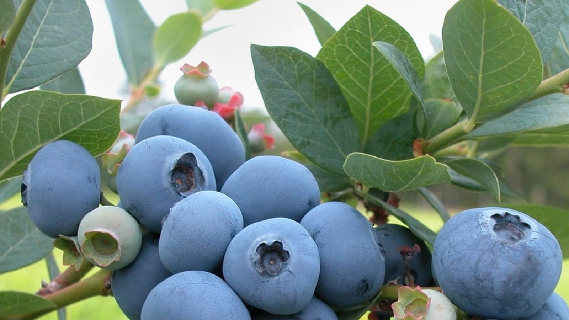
- What's the actual width across the blueberry located at (496, 263)? Tell me briefly.
- Best guess: 0.7 in.
- what is distance of the leaf stem located at (448, 137) to the camera
Answer in a sentence.
- The leaf stem located at (448, 137) sits about 5.9 in away.
- To pick up the green leaf located at (371, 68), how wide is it across? Tell me briefly.
- Probably around 0.9 in.
- Depth reading at the green leaf located at (371, 68)? Answer in a sentence.
- I'd say 6.0 in.
- Compare the depth of the berry stem located at (76, 292) and the unripe green blueberry located at (110, 237); which is closer to the camera? Tell me briefly.
- Looks like the unripe green blueberry.
